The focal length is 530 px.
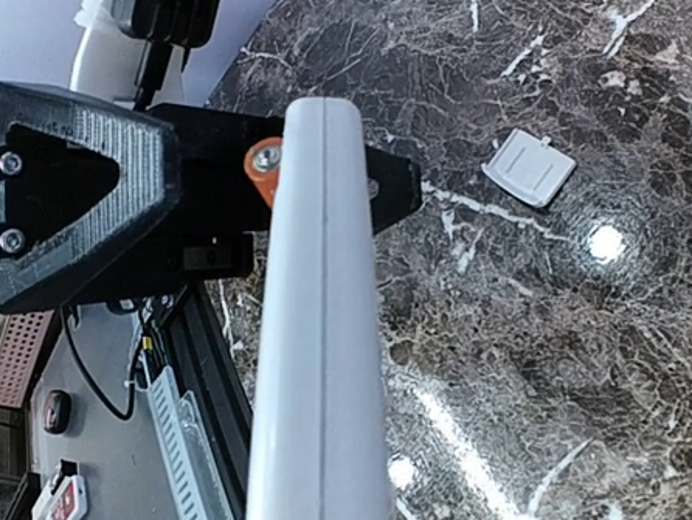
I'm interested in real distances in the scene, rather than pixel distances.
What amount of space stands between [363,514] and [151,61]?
178 mm

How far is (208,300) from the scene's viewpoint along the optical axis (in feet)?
1.593

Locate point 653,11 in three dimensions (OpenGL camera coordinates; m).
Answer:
(0.181, 0.144, -0.252)

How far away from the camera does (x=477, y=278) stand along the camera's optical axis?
29.1 centimetres

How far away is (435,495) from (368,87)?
311 mm

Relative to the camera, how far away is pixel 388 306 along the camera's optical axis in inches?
13.00

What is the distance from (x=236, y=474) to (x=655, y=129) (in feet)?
1.185

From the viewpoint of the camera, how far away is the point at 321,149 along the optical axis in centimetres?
9.4

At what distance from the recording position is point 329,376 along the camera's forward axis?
65mm

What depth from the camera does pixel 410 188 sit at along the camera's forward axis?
165 millimetres

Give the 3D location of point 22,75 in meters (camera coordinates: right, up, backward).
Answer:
(-0.408, 0.238, -0.563)

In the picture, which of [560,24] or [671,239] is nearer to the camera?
[671,239]

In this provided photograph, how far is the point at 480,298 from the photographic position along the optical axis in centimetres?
28.5

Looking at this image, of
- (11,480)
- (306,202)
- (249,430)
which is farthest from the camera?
(11,480)

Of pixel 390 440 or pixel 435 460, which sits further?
pixel 390 440

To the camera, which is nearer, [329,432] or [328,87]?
[329,432]

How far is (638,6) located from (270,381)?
316 millimetres

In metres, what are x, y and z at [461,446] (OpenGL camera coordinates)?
(0.061, -0.096, -0.262)

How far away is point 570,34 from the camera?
0.960ft

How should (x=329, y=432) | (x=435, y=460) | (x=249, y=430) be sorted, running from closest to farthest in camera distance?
(x=329, y=432) → (x=435, y=460) → (x=249, y=430)

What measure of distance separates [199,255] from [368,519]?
15.9 centimetres

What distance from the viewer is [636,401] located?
0.207 meters

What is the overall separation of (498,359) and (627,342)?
0.226 feet
